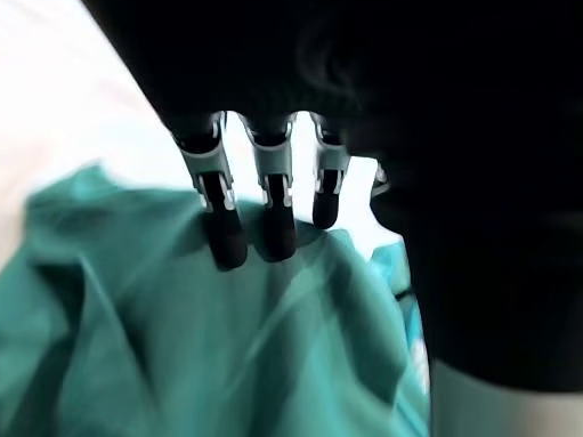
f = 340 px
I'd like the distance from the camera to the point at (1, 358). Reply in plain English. The range from the camera to the point at (1, 358) is 17.6 cm.
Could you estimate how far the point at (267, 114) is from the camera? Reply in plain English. The camera is separated from the point at (267, 114) by 10.5 cm.
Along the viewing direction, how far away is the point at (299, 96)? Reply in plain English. The point at (299, 96) sits 9.2 cm from the camera.
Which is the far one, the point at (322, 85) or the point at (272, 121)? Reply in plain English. Between the point at (322, 85) and the point at (272, 121), the one lying at greater depth is the point at (272, 121).
